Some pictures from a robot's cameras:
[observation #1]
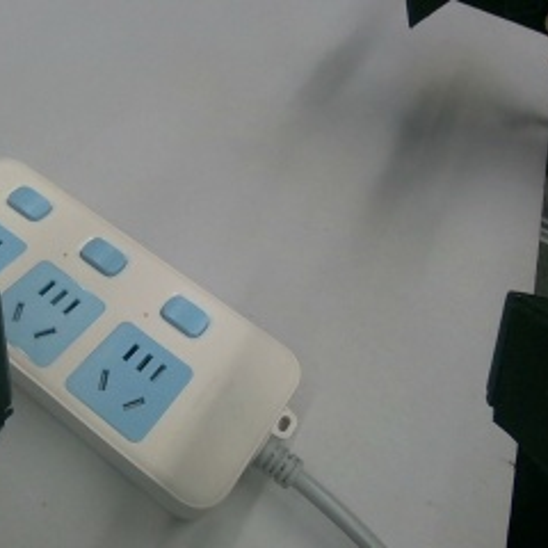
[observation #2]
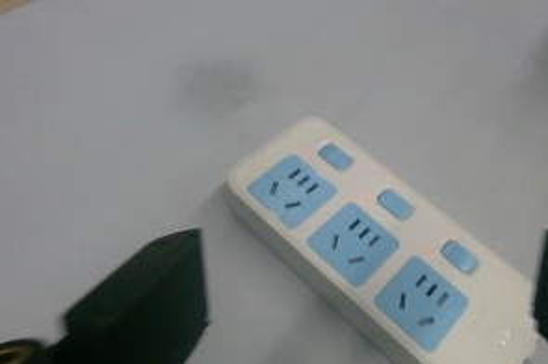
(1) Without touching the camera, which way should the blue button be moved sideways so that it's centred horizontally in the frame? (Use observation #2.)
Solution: left
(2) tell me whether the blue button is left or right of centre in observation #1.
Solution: left
